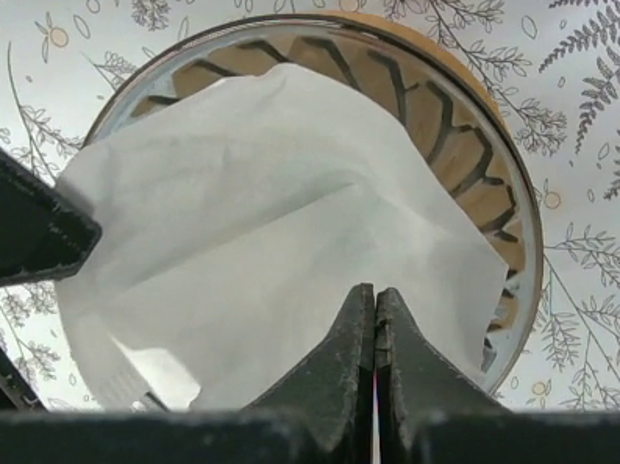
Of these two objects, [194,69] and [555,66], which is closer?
[194,69]

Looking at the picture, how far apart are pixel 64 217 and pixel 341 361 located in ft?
0.232

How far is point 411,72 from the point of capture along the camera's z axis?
130 millimetres

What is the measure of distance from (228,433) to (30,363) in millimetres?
359

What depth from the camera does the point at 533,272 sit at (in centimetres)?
14.2

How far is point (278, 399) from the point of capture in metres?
0.084

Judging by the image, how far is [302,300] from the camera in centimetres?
14.2

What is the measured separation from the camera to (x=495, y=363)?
5.83 inches

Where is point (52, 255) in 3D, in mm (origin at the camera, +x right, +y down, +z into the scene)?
(-54, 5, 135)

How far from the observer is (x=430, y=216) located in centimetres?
13.2

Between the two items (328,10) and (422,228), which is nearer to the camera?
(422,228)

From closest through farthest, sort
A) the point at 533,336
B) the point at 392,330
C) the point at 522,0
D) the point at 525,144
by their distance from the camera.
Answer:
the point at 392,330 → the point at 522,0 → the point at 525,144 → the point at 533,336

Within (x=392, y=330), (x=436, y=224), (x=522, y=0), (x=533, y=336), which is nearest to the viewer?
(x=392, y=330)

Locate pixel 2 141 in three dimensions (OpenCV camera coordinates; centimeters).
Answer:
(-14.9, -4.4, 31.7)

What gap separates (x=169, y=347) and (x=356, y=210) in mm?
53

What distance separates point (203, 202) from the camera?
136 mm

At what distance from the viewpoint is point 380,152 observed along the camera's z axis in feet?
0.424

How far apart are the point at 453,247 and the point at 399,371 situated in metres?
0.048

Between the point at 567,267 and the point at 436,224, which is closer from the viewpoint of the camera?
the point at 436,224

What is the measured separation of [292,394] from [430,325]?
59 mm

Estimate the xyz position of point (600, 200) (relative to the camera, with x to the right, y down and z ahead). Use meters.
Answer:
(0.143, -0.015, 0.287)

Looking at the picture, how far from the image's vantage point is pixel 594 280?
301mm

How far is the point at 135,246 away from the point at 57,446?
4.22 inches
